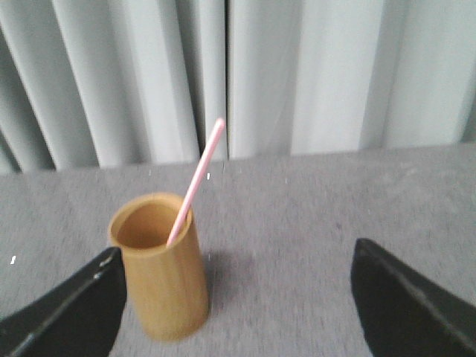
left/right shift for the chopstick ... 4 cm to the left
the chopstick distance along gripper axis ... 22 cm
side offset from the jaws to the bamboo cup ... 7 cm to the left
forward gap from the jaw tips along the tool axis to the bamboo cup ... 17 cm
